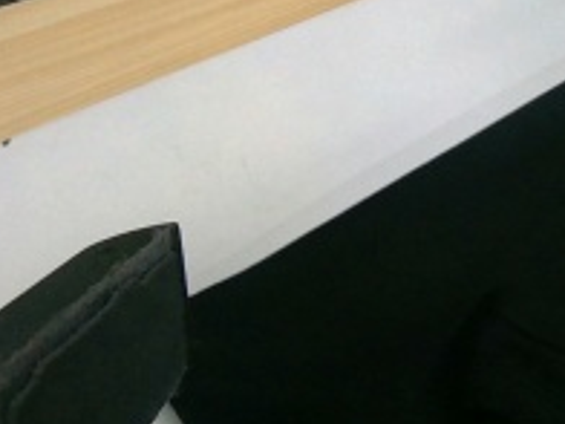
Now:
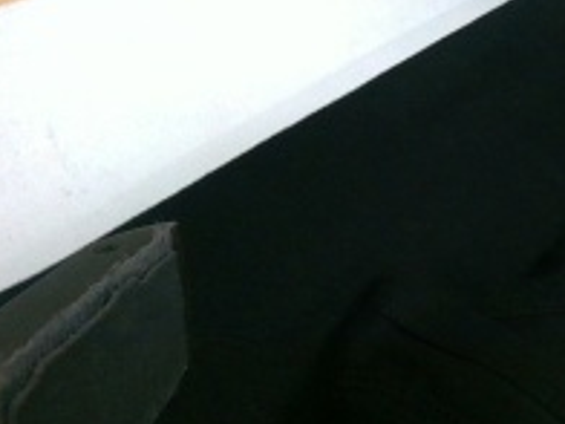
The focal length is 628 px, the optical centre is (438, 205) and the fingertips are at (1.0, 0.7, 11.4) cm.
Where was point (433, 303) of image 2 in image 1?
[541, 310]
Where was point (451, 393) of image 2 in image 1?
[558, 379]
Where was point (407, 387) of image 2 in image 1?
[524, 372]
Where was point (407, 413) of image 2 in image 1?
[525, 392]
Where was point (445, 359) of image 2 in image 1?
[553, 352]
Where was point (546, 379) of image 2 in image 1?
out of view
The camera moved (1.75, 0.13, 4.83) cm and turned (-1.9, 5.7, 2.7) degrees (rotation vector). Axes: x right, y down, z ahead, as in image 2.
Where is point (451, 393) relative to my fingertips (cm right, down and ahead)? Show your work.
Same point in image 1: (558, 379)
Lens distortion: small
Without the rotation = (558, 379) rotated by (1.9, -5.7, -2.7) degrees = (501, 350)
Disparity in x = 501 - 451 = 50 px
Pixels from centre = 501 - 438 = 63 px
Depth = (focal length * move right - pixels from centre * move ahead) / disparity = (628 * 1.75 - 63 * 4.83) / 50 = (1099 - 304.29) / 50 = 794.71 / 50 = 15.9 cm
Right of the camera = (x - centre x) * depth / focal length = (451 - 438) * 15.9 / 628 = 0.3 cm
Down from the camera = (y - centre y) * depth / focal length = (393 - 205) * 15.9 / 628 = 4.8 cm
Offset = (right, down, depth) - fingertips = (0.3, 4.8, 15.9) - (1.0, 0.7, 11.4) = (-0.7, 4.1, 4.5) cm
Between the fingers? no
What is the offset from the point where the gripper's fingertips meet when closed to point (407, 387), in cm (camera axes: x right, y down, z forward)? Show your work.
Same point in image 1: (524, 372)
Lens distortion: small
Without the rotation = (524, 372) rotated by (1.9, -5.7, -2.7) degrees = (468, 346)
Disparity in x = 468 - 407 = 61 px
Pixels from centre = 468 - 438 = 30 px
Depth = (focal length * move right - pixels from centre * move ahead) / disparity = (628 * 1.75 - 30 * 4.83) / 61 = (1099 - 144.9) / 61 = 954.1 / 61 = 15.6 cm
Right of the camera = (x - centre x) * depth / focal length = (407 - 438) * 15.6 / 628 = -0.8 cm
Down from the camera = (y - centre y) * depth / focal length = (387 - 205) * 15.6 / 628 = 4.5 cm
Offset = (right, down, depth) - fingertips = (-0.8, 4.5, 15.6) - (1.0, 0.7, 11.4) = (-1.8, 3.8, 4.2) cm
Between the fingers? no
